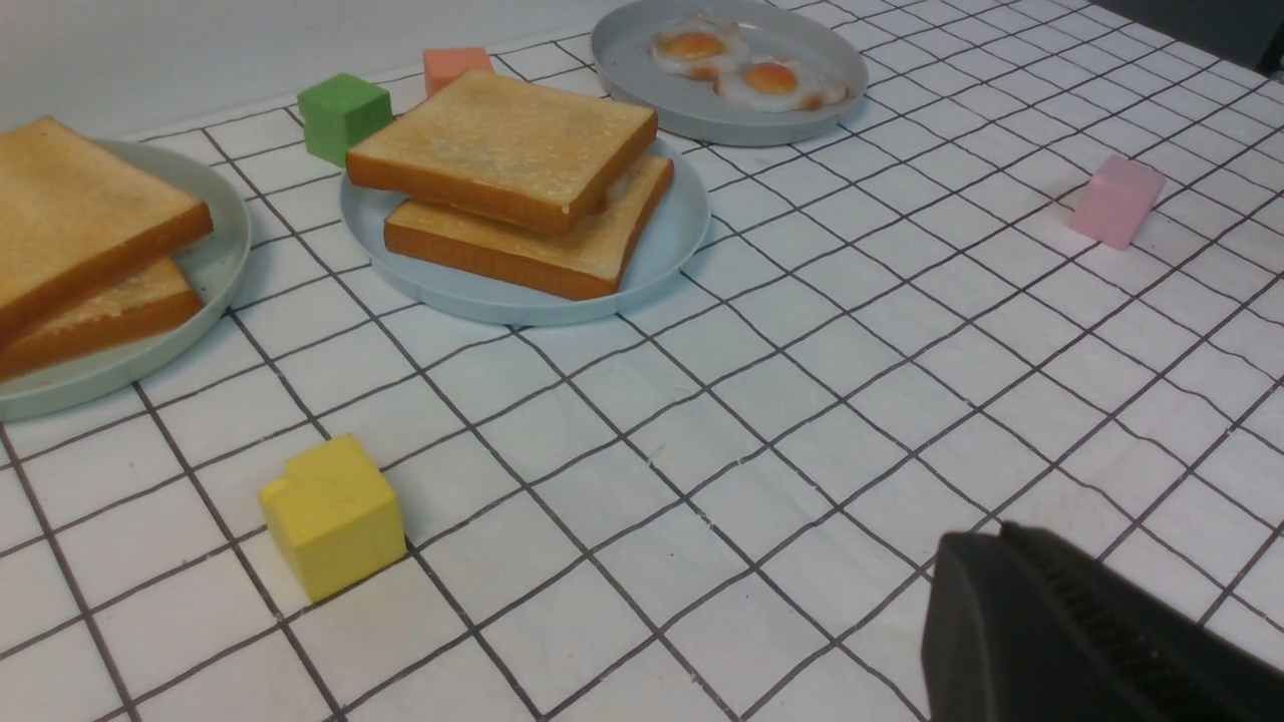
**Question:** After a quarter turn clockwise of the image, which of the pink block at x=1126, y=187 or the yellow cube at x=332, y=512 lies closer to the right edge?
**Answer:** the pink block

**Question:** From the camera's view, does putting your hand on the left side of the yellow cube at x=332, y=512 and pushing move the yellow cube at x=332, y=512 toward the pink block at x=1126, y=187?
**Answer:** yes

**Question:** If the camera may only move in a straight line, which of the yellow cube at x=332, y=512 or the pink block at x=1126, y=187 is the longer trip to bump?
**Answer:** the pink block

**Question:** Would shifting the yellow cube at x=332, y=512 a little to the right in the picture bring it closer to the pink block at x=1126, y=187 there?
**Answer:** yes

